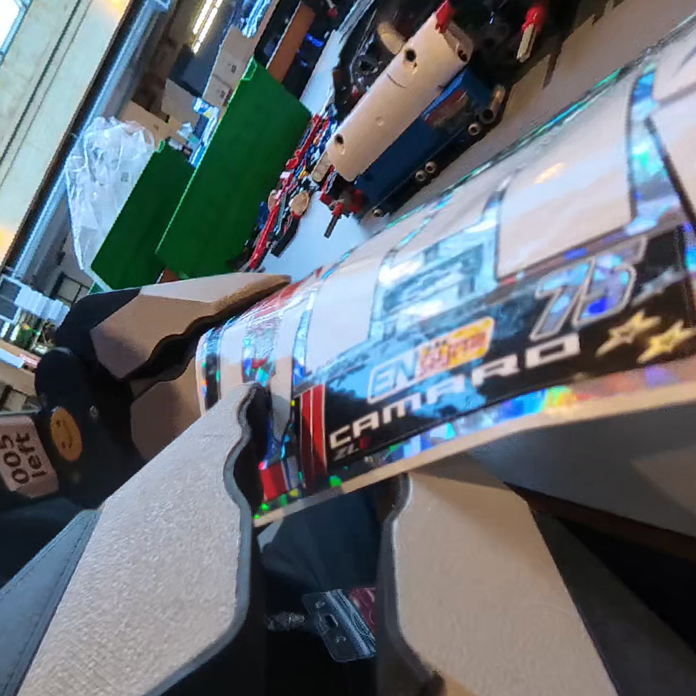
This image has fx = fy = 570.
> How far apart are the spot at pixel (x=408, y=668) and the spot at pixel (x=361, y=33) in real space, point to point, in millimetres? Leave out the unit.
310
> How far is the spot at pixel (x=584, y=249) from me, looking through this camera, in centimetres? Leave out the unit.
9.3
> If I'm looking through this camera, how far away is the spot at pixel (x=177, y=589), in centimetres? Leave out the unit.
7.4
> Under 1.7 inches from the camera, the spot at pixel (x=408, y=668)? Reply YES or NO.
NO
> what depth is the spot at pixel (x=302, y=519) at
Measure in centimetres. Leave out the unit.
27.6
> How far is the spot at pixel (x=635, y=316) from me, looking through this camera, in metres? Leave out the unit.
0.084
